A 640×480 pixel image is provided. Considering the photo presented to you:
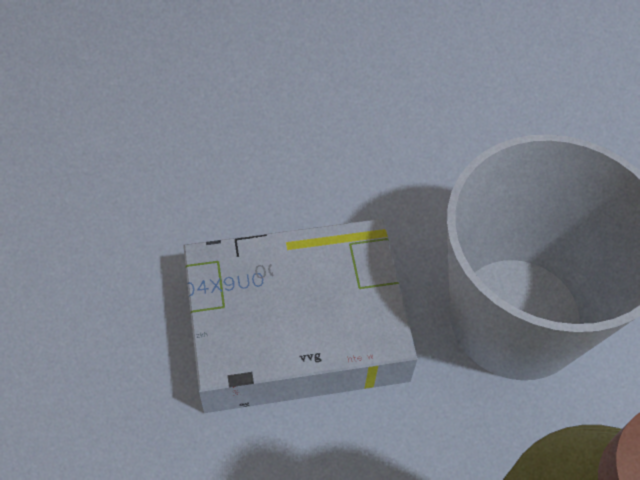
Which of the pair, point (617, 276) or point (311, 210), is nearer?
point (617, 276)

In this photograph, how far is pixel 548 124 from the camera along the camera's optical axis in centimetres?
45.2

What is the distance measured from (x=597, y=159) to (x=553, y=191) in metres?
0.026

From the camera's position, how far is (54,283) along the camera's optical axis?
0.399m

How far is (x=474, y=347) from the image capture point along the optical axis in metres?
0.371

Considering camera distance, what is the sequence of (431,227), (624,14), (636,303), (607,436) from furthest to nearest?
(624,14), (431,227), (636,303), (607,436)

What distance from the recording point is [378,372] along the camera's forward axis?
0.363 meters

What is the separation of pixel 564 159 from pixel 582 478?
0.178 meters

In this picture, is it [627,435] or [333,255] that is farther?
[333,255]

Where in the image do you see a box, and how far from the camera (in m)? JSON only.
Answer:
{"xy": [297, 315], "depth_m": 0.366}

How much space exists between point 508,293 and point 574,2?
192 millimetres

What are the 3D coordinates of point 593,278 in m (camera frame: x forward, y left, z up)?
(0.382, -0.117, -0.016)

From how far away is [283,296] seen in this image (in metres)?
0.370

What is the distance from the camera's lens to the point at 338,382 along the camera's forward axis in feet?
1.199

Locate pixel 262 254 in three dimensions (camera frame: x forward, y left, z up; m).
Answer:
(0.380, 0.024, -0.006)

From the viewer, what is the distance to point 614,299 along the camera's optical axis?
362 mm

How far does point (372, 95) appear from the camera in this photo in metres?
0.459

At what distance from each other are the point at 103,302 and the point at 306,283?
0.305 ft
